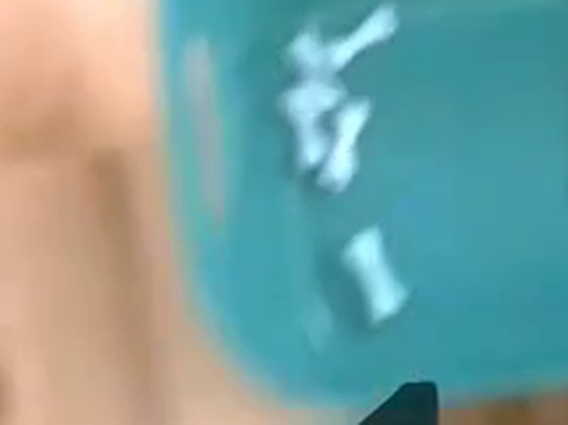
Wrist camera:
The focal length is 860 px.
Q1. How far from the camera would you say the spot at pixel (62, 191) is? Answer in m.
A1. 0.279 metres.

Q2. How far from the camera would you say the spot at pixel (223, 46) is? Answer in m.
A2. 0.240 metres.

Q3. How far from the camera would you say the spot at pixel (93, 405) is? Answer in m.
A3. 0.260 metres.

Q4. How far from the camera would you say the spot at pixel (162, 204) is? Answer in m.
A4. 0.274 metres.

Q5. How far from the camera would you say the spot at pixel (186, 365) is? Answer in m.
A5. 0.260 metres.

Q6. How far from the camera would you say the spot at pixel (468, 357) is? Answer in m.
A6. 0.245 metres.

